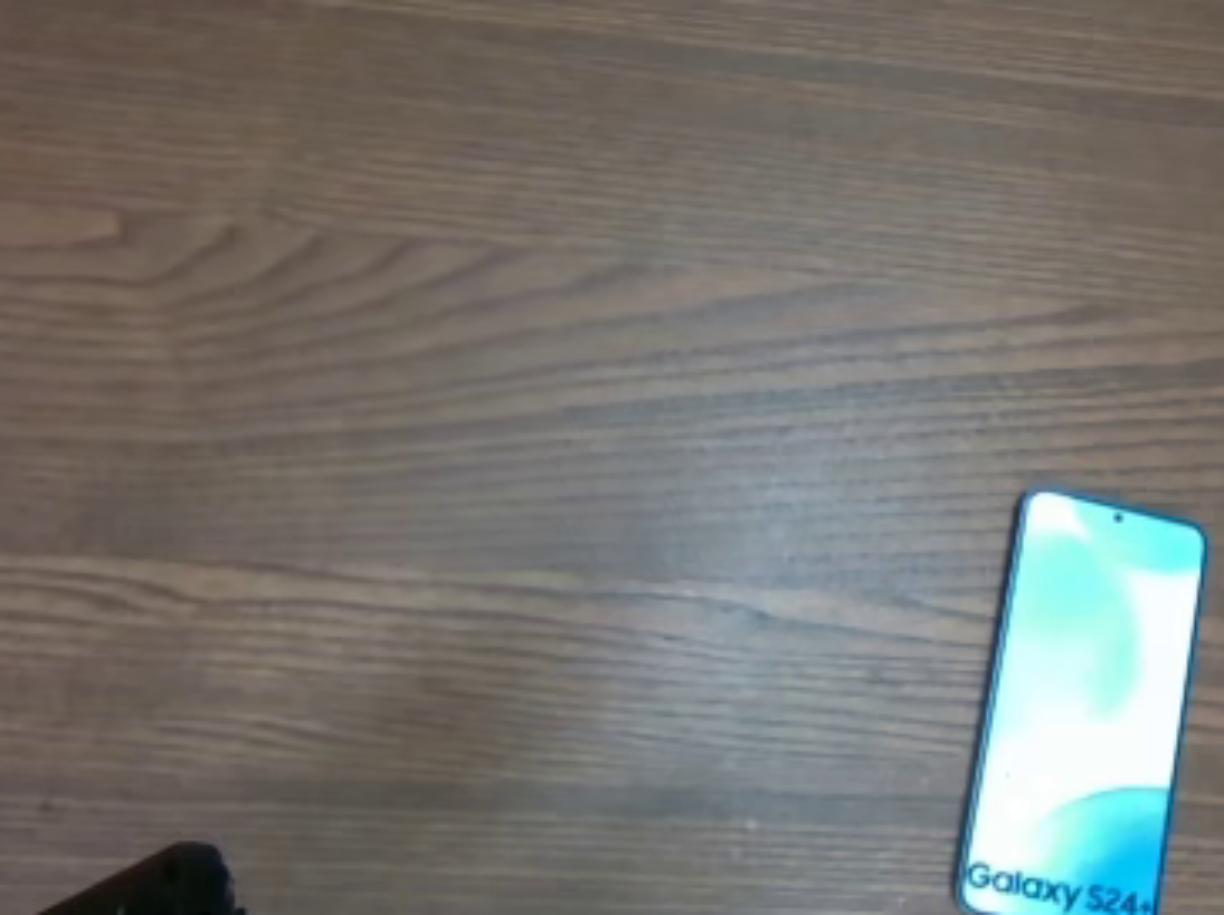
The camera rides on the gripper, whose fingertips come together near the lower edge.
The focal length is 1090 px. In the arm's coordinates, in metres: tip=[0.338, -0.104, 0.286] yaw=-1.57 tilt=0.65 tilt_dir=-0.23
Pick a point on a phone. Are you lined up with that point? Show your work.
Phone: pixel (1101, 591)
Going straight down, the gripper lands at: (624, 760)
Offset right in the picture: about 0.175 m
Offset up in the picture: about 0.063 m
Picture right, in the arm's axes = (cos(yaw), sin(yaw)) = (cos(-1.57), sin(-1.57)) = (0.001, -1.000)
Picture up, in the arm's axes = (-sin(yaw), cos(yaw)) = (1.000, 0.001)
Move = offset right * picture right + offset up * picture up = 0.175 * (0.001, -1.000) + 0.063 * (1.000, 0.001) = (0.063, -0.175) m
New position = tip + move = (0.338, -0.104) + (0.063, -0.175) = (0.401, -0.279) m
Distance to move = sqrt(0.063^2 + (-0.175)^2) = 0.186 m
Lined up (within 0.02 m)? 0.186 >= 0.02, so no
